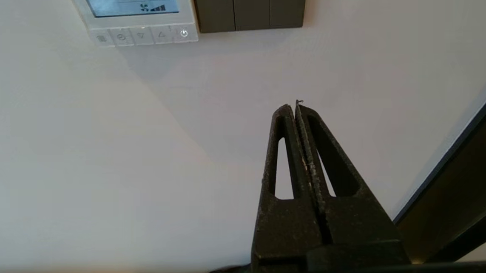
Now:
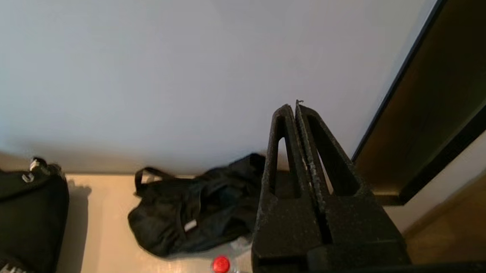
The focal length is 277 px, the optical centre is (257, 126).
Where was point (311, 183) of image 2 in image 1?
on the gripper
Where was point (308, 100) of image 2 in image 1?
hidden
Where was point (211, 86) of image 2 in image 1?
[197, 226]
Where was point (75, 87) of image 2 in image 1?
[34, 240]
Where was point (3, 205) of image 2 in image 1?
out of view
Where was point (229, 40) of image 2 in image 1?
[213, 189]
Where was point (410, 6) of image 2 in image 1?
[424, 145]
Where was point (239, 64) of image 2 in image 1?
[228, 206]
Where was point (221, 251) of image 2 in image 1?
out of view
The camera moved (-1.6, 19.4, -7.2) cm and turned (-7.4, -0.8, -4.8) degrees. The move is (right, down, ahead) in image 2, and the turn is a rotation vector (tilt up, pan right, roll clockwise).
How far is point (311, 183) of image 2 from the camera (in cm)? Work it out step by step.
Same point in image 1: it moves with the camera, so can't triangulate
Depth ≈ 8.9 cm
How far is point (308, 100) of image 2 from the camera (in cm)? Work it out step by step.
Same point in image 1: hidden, so can't triangulate
Depth ≈ 62.2 cm
